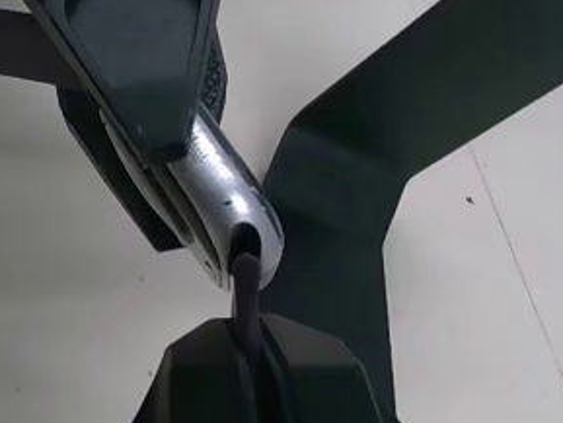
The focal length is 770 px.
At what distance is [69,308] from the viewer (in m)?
0.186

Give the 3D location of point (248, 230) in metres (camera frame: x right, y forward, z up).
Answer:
(-0.004, 0.093, -0.003)

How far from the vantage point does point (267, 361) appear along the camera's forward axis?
0.255ft

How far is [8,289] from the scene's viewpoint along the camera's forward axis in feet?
0.584

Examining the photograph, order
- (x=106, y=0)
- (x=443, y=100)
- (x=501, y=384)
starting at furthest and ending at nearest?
(x=501, y=384) > (x=443, y=100) > (x=106, y=0)

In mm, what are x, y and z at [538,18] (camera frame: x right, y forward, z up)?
(61, 201, 46)

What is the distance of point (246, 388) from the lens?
2.89 inches

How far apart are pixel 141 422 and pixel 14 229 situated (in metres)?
0.125

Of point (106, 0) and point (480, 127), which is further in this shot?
point (480, 127)

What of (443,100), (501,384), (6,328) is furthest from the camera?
(501,384)

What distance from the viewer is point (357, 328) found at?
0.241 metres

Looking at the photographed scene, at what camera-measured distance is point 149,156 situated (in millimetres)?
91

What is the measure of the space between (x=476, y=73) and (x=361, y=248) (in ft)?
0.223

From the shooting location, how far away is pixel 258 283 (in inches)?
3.44

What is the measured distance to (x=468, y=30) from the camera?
0.682 ft

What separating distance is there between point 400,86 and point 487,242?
11.3cm

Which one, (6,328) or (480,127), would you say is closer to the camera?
(6,328)

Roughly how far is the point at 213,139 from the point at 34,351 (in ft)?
0.337

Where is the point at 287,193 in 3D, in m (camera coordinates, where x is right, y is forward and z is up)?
(0.001, 0.246, 0.005)

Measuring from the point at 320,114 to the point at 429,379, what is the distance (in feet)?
0.312

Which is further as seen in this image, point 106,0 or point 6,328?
point 6,328

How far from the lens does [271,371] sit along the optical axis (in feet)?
0.249

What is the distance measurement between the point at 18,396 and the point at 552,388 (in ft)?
0.694
